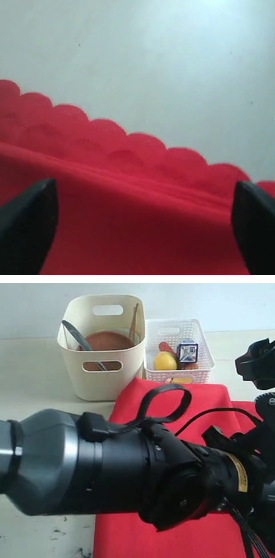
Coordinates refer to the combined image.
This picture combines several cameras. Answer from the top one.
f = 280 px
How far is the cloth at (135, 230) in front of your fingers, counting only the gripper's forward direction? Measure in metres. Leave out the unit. 0.070
